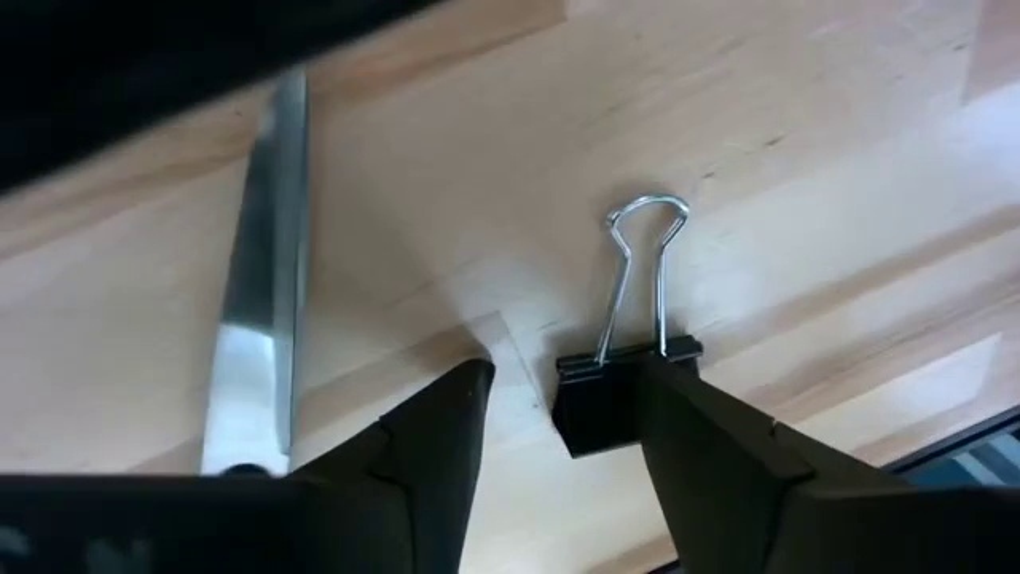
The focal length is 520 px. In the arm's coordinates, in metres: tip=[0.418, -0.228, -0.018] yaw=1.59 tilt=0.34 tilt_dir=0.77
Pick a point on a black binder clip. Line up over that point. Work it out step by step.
Black binder clip: at (622, 401)
Going straight down, the gripper lands at: (561, 381)
Gap right in the image ≈ 0.010 m
Gap up in the image ≈ 0.001 m
Image right, in the arm's axes = (cos(yaw), sin(yaw)) = (cos(1.59), sin(1.59)) = (-0.019, 1.000)
Image up, in the arm's axes = (-sin(yaw), cos(yaw)) = (-1.000, -0.019)
Move = gap right · image right + gap up · image up = 0.010 · (-0.019, 1.000) + 0.001 · (-1.000, -0.019) = (-0.001, 0.010) m
Goal = tip + move = (0.418, -0.228) + (-0.001, 0.010) = (0.417, -0.218) m
Length of the move = √((-0.001)² + 0.010²) = 0.010 m
Lined up to begin with (within 0.02 m)? 0.010 < 0.02, so yes
